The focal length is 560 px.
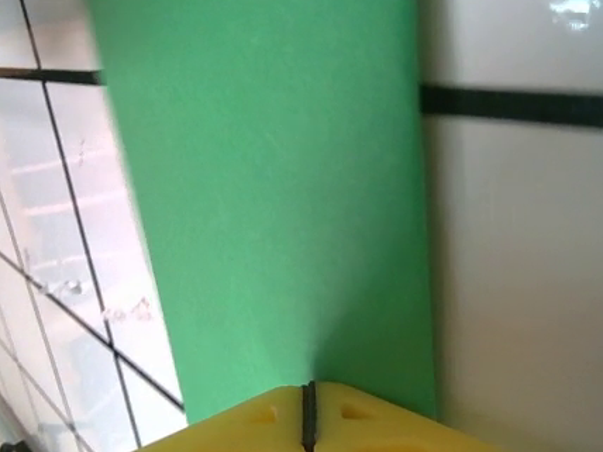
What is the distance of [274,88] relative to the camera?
0.080m

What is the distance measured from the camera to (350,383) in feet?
0.295

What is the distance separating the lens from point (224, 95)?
8.8cm

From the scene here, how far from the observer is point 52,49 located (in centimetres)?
15.4

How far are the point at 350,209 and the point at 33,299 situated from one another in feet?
0.826

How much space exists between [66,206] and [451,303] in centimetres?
15.2

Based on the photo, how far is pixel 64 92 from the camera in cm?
15.9

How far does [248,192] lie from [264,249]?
10 mm

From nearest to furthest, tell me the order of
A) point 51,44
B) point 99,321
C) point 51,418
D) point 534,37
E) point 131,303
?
1. point 534,37
2. point 51,44
3. point 131,303
4. point 99,321
5. point 51,418

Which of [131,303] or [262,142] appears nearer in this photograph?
[262,142]

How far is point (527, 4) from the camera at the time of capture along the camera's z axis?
57 millimetres

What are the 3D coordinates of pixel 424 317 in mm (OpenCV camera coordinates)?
(17, 13, 77)

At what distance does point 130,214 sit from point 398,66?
4.16 inches

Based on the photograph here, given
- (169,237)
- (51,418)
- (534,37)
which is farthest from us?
(51,418)

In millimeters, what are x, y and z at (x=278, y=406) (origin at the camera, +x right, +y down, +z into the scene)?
(-3, 26, 82)

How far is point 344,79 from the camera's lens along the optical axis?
0.072 metres

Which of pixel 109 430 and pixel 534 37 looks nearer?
pixel 534 37

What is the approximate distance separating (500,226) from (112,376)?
19.0 centimetres

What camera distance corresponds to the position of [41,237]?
22.9 centimetres

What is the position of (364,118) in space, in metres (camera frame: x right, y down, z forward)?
(0.008, -0.014, 0.072)

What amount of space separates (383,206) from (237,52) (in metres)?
0.033

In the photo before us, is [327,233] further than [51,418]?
No

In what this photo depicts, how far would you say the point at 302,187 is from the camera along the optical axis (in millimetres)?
83
